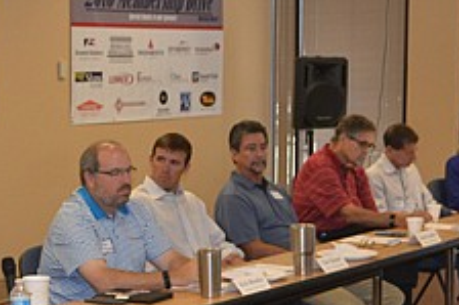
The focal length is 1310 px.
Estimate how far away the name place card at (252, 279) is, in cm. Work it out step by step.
Edges: (232, 285), (265, 275)
True span ≈ 13.5 cm
Span in the image = sqrt((265 - 232)^2 + (285 - 275)^2) = 34 px
Distance = focal length * true span / span in the image = 1310 * 13.5 / 34 = 520.1 cm
